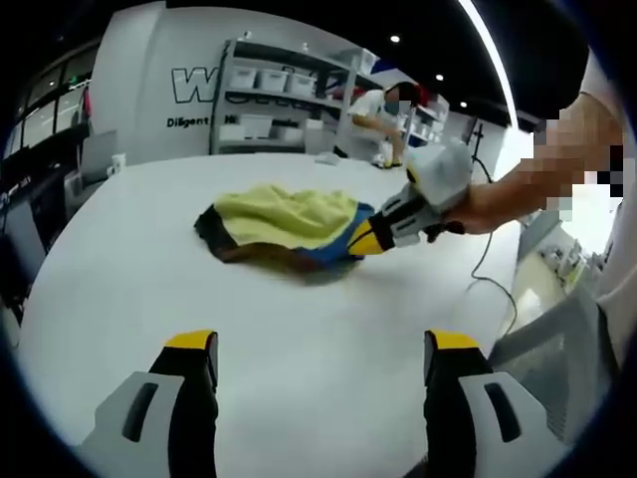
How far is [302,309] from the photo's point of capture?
9.34 inches

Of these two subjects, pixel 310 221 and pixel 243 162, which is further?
pixel 243 162

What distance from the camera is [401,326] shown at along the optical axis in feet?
0.77

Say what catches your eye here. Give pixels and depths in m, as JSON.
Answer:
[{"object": "white round table", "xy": [149, 299], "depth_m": 0.186}]

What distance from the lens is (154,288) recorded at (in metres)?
0.20

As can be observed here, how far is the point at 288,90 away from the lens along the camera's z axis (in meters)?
1.92

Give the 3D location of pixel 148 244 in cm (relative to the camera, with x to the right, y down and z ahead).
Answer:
(-29.1, 1.0, 26.6)

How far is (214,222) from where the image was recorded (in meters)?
0.31

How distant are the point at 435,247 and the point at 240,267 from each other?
0.41 m

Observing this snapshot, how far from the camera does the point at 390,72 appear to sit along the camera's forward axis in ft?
9.90

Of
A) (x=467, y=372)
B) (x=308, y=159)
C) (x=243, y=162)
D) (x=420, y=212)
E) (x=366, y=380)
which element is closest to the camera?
(x=467, y=372)

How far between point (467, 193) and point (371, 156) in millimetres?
1501

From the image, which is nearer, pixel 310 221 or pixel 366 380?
pixel 366 380

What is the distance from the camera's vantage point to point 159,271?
22.8 centimetres

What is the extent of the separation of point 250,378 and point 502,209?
0.34m

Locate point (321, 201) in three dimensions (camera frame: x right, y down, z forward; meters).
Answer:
(-0.001, -0.069, 0.390)

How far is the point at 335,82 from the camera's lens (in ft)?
8.70

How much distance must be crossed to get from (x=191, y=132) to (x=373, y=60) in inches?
106.28
